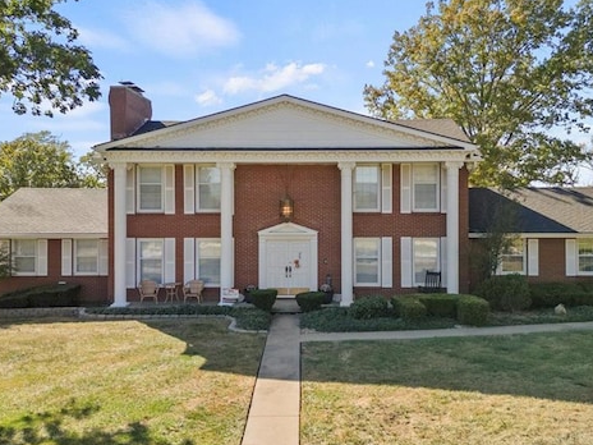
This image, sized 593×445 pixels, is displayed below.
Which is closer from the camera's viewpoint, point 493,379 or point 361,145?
point 493,379

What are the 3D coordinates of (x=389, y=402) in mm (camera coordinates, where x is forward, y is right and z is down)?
(8844, 1666, 3214)

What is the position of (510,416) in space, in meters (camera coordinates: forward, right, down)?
(8.02, 3.52, 3.18)

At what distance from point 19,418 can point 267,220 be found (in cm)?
1314

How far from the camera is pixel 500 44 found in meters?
29.6

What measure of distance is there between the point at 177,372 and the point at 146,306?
365 inches

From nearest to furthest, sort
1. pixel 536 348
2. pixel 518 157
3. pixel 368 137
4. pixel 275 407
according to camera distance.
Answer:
pixel 275 407
pixel 536 348
pixel 368 137
pixel 518 157

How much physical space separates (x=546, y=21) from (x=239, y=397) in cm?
2937

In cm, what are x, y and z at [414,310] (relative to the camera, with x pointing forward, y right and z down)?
(1589, 384, 284)

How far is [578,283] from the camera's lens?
2066 centimetres

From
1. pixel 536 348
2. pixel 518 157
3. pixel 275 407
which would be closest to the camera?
pixel 275 407

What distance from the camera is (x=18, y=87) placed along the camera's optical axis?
12.5 metres

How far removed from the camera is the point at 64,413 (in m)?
8.67

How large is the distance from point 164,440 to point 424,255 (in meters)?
15.0

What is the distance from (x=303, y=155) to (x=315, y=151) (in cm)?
49

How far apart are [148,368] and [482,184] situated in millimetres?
25721

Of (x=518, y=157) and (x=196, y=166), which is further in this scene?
(x=518, y=157)

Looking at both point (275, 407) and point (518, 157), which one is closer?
point (275, 407)

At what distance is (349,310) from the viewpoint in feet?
55.5

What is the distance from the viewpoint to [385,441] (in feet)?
23.7

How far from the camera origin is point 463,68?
101ft

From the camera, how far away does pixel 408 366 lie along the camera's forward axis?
11129mm

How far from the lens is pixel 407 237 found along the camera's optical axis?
66.8 feet
